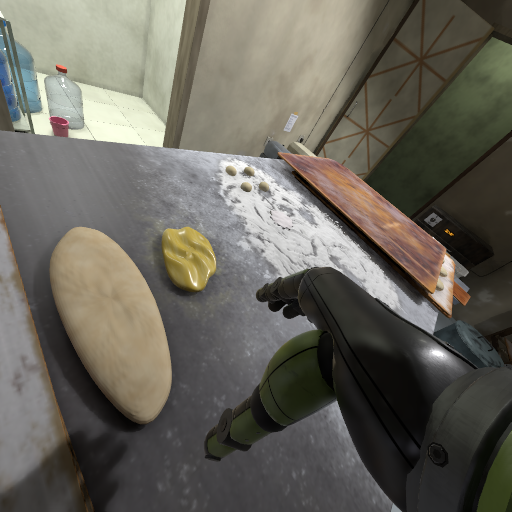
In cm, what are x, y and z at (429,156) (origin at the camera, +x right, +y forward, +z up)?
(246.8, 311.4, 141.6)

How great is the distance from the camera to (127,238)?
1.194 feet

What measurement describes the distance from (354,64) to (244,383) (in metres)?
2.701

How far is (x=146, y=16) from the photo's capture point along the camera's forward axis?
2.177 m

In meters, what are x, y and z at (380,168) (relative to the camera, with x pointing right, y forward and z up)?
(2.020, 3.552, 1.420)

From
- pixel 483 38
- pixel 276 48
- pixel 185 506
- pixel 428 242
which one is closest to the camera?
pixel 185 506

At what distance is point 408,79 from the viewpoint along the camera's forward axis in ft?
6.776

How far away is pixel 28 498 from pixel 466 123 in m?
4.317

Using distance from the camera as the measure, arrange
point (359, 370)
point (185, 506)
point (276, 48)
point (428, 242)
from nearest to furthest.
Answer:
point (359, 370) < point (185, 506) < point (428, 242) < point (276, 48)

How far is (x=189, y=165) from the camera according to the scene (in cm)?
60.2

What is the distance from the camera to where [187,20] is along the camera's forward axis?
112.2cm

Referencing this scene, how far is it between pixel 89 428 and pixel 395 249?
0.854 meters

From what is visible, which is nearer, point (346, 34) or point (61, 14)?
point (346, 34)

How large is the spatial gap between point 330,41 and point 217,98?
101.6cm

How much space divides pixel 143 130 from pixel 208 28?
4.465 feet

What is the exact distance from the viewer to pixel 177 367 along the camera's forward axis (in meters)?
0.274

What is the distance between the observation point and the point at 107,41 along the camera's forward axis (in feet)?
7.031

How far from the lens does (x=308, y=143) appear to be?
2474 millimetres

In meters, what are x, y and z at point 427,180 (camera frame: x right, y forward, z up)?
(2.501, 3.192, 1.101)

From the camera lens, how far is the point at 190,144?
1.578 metres

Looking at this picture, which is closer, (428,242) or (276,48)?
(428,242)

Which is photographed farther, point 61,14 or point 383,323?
point 61,14

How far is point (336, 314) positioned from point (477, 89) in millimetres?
4240
